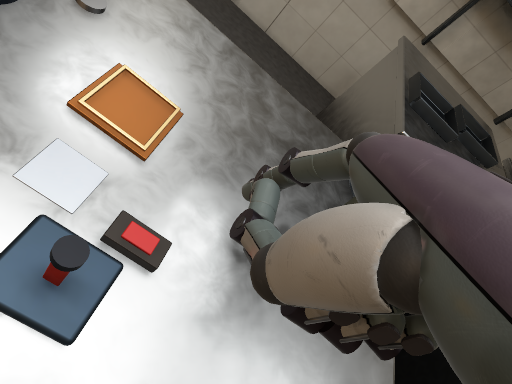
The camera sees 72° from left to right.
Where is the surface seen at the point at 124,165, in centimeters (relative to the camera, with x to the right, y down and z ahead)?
(-21.7, -4.4, 57.7)

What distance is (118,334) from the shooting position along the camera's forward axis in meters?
0.459

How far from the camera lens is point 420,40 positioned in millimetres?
2645

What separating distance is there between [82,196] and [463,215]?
1.737ft

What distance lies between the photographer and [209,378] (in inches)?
19.77

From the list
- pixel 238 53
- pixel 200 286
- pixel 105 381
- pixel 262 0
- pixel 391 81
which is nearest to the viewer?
pixel 105 381

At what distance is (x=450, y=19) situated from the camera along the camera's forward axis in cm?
233.1

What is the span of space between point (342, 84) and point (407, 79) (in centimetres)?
140.6

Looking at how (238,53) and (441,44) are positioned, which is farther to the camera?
(441,44)

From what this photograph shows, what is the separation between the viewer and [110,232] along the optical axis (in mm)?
491

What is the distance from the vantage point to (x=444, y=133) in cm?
158.2

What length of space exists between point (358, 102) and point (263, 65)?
96.0 cm

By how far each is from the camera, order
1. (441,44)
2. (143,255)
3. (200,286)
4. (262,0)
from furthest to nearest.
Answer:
(262,0) → (441,44) → (200,286) → (143,255)

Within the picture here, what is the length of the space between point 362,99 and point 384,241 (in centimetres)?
209.4

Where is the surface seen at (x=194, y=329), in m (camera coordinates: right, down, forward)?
(-0.092, 0.205, 0.522)

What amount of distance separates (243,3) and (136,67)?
250.8 centimetres

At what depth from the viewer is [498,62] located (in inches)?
99.24

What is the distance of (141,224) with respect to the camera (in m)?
0.524

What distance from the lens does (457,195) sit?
0.075m

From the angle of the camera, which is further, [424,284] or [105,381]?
[105,381]

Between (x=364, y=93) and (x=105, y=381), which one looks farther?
(x=364, y=93)

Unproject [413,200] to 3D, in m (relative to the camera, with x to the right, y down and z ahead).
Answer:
(0.038, 0.002, 0.084)

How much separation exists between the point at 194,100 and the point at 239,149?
141mm
